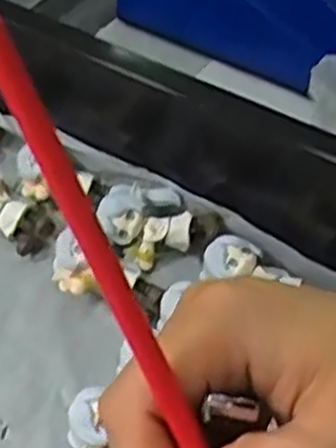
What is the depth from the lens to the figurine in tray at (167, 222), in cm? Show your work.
Opposite edges: (99, 223), (223, 223)
Real span parallel to the image plane ~ 6.6 cm
Span in pixels = 223 - 99 = 124 px
Focal length ~ 780 px
Distance = focal length * real span / span in pixels = 780 * 6.6 / 124 = 41.5 cm
